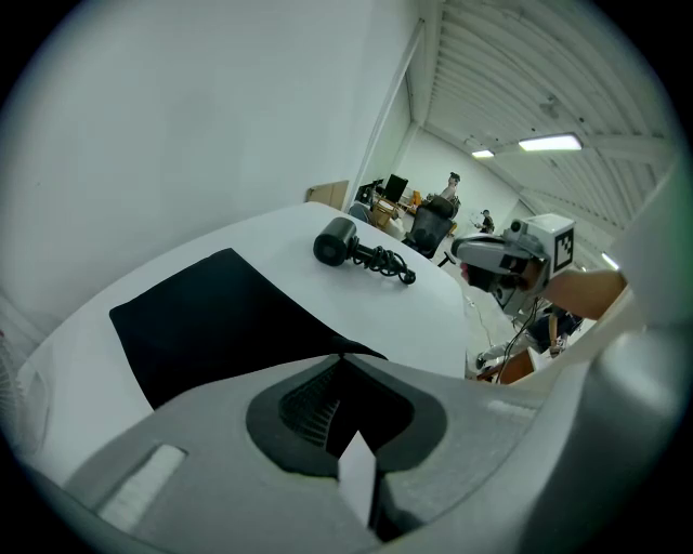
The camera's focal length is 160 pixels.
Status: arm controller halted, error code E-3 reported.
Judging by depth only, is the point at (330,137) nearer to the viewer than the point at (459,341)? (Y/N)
N

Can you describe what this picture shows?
A fisheye view over a gripper shows a white table with a flat black item and a black object with a coiled cord, with a second gripper-like device and a large room in the background.

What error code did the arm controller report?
The arm controller reported error code E-3.

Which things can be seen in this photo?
There is a white table, a flat black item, a black object with a coiled cord, grippers, an office chair, ceiling lights and some people in the background.

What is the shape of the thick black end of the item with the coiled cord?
Roughly cylindrical

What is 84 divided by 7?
84 divided by 7 is 12.

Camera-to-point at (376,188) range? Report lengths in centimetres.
About 324.6cm

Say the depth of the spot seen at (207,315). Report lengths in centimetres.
About 18.6cm

